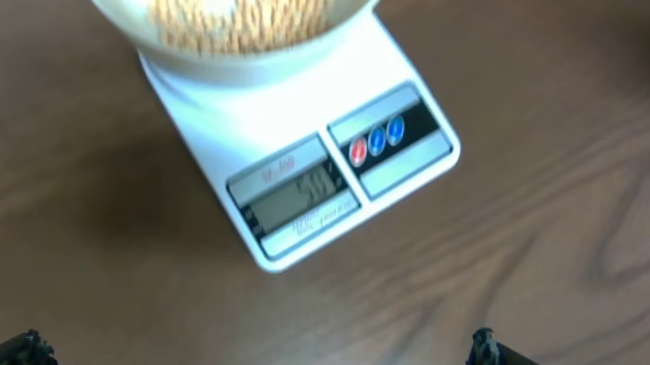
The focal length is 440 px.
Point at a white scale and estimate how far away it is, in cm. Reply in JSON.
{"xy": [318, 144], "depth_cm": 27.3}
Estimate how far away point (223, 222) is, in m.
0.280
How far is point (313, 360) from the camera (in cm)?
26.2
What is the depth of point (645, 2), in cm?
33.2
